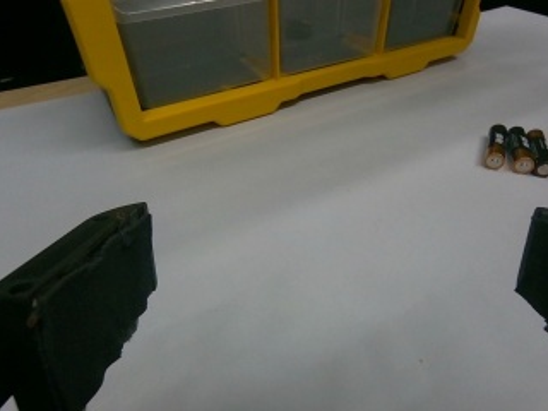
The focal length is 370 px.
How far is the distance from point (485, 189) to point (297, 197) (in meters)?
0.14

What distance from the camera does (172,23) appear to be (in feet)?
0.86

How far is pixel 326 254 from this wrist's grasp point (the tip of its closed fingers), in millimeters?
105

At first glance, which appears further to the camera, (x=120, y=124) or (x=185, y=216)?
(x=120, y=124)

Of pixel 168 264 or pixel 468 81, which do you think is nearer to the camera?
pixel 168 264

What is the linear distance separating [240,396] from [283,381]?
0.063 ft

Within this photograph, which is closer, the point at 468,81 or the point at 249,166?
the point at 249,166

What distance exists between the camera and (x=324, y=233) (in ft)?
0.74

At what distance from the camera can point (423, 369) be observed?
0.16 metres

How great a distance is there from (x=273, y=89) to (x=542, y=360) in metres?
0.27

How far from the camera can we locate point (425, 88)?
0.37m

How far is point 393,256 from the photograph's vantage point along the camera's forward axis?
212 mm

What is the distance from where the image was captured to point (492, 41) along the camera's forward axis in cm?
47.1

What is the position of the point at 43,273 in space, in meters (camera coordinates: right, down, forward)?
(-0.038, 0.011, 0.065)

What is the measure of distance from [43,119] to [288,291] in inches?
10.93

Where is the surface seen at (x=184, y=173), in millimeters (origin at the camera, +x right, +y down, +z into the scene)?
(-64, -23, 272)

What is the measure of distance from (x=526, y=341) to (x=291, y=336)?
113 mm

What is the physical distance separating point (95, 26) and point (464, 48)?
386 mm

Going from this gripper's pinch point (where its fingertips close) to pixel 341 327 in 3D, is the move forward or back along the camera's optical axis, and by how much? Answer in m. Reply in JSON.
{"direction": "forward", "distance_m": 0.068}

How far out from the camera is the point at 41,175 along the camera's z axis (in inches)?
10.78

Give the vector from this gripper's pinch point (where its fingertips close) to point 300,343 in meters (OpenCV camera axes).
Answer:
(-0.006, 0.059, 0.063)

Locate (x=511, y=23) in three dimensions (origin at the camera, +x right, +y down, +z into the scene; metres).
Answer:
(0.358, -0.276, 0.532)

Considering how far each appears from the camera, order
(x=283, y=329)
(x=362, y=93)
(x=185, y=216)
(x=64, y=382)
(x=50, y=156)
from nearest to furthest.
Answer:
(x=64, y=382) → (x=283, y=329) → (x=185, y=216) → (x=50, y=156) → (x=362, y=93)

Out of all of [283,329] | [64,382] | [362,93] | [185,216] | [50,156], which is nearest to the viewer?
[64,382]

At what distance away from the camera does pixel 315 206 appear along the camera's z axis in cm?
24.4

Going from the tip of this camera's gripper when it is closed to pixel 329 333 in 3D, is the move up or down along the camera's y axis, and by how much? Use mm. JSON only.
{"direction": "down", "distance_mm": 55}

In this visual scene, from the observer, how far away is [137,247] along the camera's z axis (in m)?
0.09
